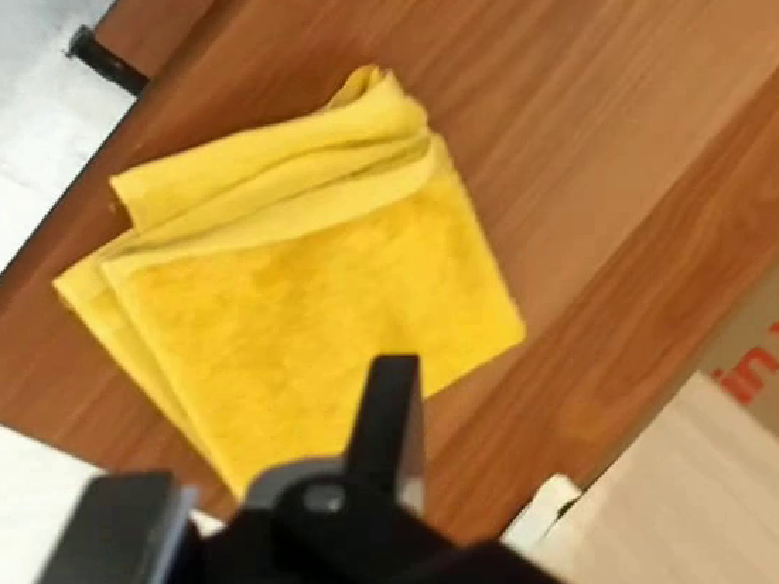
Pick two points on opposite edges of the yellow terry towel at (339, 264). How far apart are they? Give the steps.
Physical span ~ 17.5 cm
Edge pixels: (119, 362), (469, 208)
Span in the image = sqrt((469 - 119)**2 + (362 - 208)**2) = 382 px
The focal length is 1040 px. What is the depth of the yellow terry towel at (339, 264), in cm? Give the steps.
Distance from the camera = focal length * physical span / span in the image = 1040 * 17.5 / 382 = 47.6 cm
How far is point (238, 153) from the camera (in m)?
0.449
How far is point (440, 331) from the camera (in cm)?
50.8
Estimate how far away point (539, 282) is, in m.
0.550
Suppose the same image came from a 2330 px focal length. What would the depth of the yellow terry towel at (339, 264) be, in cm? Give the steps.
Distance from the camera = focal length * physical span / span in the image = 2330 * 17.5 / 382 = 106.7 cm
